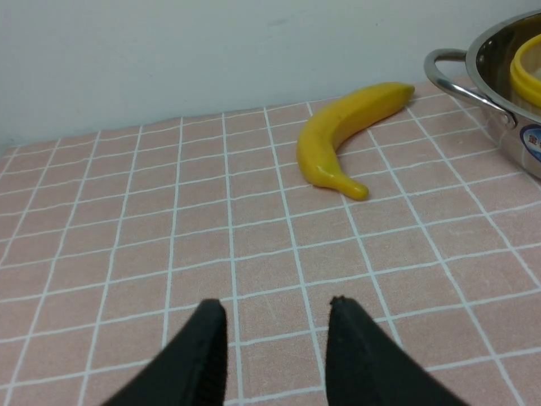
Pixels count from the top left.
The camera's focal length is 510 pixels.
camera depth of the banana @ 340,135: 17in
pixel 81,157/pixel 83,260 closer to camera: pixel 83,260
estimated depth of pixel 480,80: 14in
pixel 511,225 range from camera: 13in
